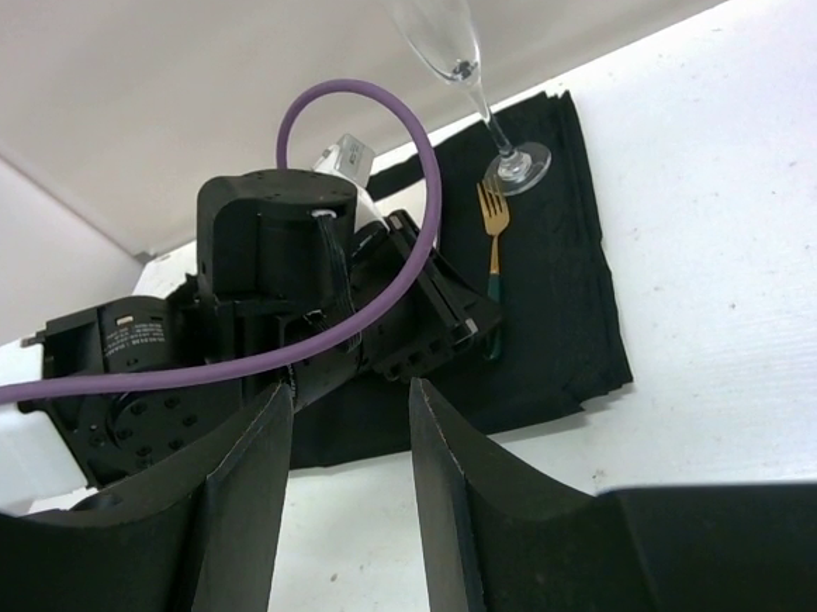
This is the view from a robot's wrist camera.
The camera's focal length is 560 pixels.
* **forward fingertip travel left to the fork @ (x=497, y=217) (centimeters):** 30.3
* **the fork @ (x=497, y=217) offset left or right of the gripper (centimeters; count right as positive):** 11.9
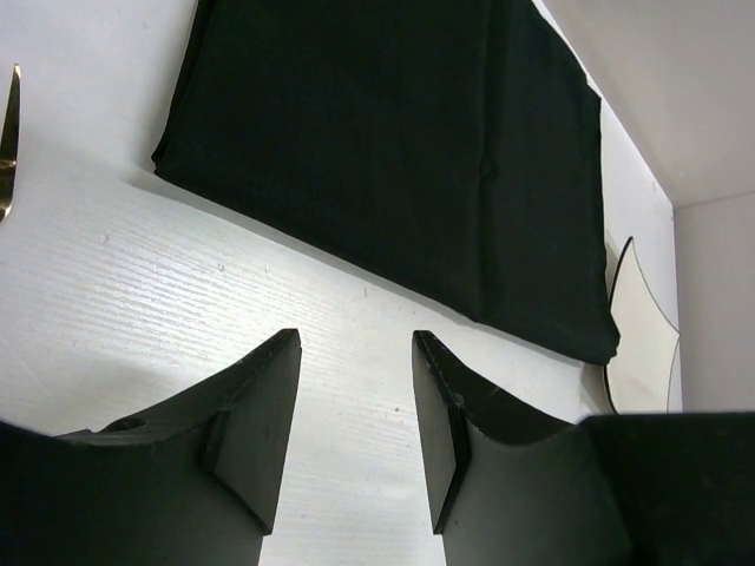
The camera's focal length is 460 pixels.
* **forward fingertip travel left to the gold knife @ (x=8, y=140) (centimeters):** 5.9
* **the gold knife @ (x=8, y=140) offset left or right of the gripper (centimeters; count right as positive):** -12.3
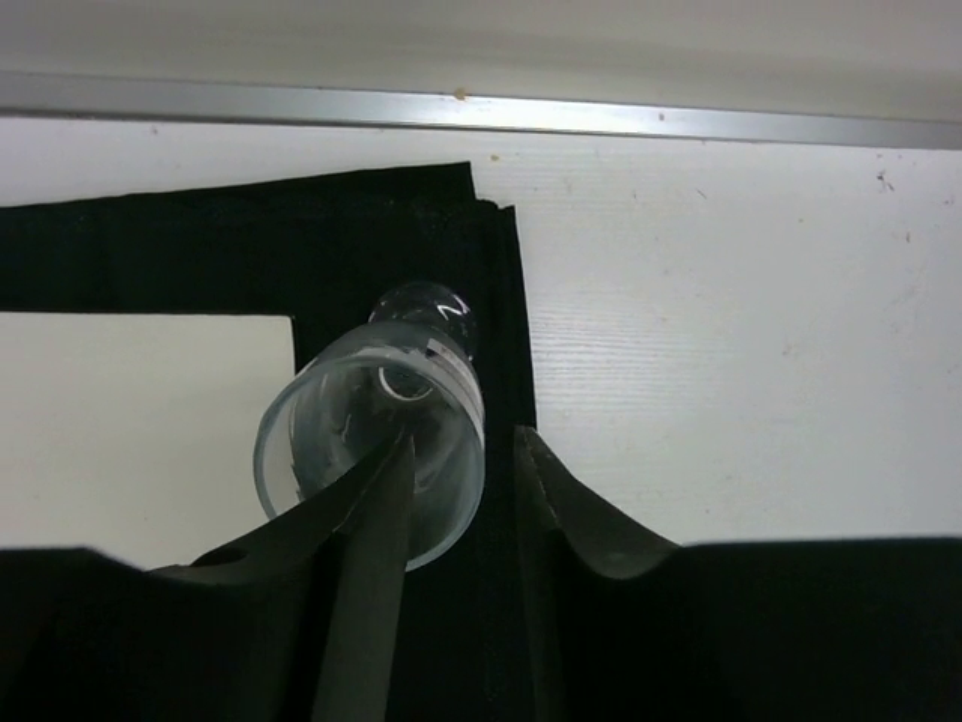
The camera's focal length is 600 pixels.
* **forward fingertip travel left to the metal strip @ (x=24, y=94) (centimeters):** 26.0
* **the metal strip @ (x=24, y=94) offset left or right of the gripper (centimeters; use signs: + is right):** -26.0
